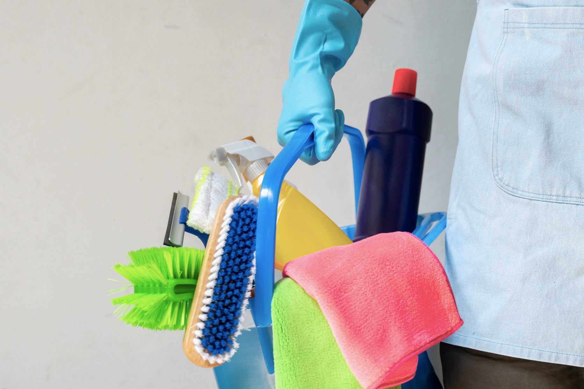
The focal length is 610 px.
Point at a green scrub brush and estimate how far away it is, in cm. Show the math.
Location: (158, 287)
Opposite edges: (130, 323), (188, 248)
Apparent size = √((188 − 130)² + (323 − 248)²) = 95 px
True size ≈ 10.0 cm
Depth = focal length × true size / apparent size = 610 × 10.0 / 95 = 64.2 cm
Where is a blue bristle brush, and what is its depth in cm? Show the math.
Location: (223, 284)
Opposite edges: (205, 366), (243, 195)
Apparent size = √((243 − 205)² + (366 − 195)²) = 175 px
True size ≈ 18.3 cm
Depth = focal length × true size / apparent size = 610 × 18.3 / 175 = 63.8 cm
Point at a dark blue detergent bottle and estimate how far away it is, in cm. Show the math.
Location: (394, 159)
Opposite edges: (380, 232), (408, 69)
Apparent size = √((408 − 380)² + (232 − 69)²) = 165 px
True size ≈ 23.9 cm
Depth = focal length × true size / apparent size = 610 × 23.9 / 165 = 88.4 cm
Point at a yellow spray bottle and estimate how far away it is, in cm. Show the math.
Location: (291, 204)
Opposite edges: (227, 144), (323, 249)
Apparent size = √((323 − 227)² + (249 − 144)²) = 142 px
True size ≈ 19.7 cm
Depth = focal length × true size / apparent size = 610 × 19.7 / 142 = 84.6 cm
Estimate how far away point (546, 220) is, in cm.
67.5
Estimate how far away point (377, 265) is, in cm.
66.5
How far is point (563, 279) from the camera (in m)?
0.672
